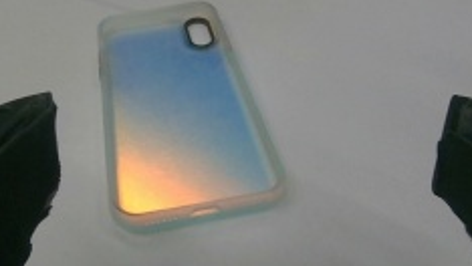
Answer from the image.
would the phone case seen at (194, 166) be more than 3.8 inches across
Answer yes or no.
Answer:
no
what is distance of the phone case seen at (194, 166) to the camera
Give it in inches. Roughly is fine.
Answer:
around 8 inches
